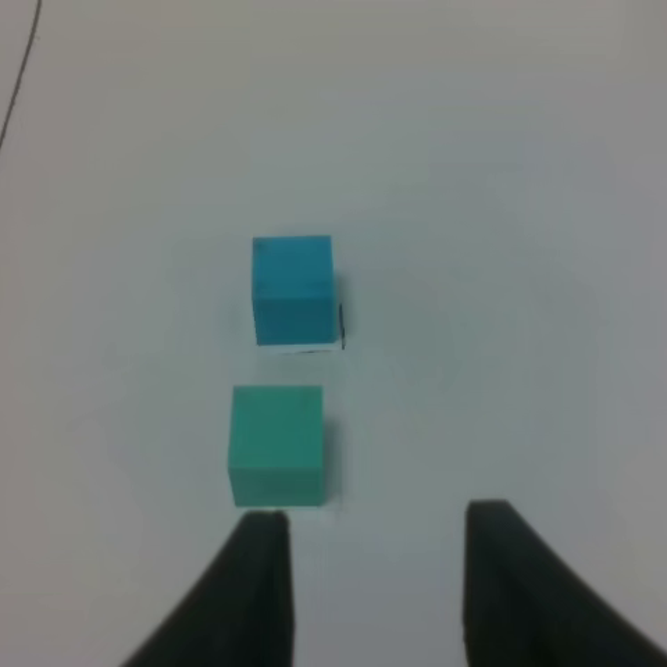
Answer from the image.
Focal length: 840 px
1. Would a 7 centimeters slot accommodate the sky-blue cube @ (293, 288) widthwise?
Yes.
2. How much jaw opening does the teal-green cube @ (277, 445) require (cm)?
4.0 centimeters.
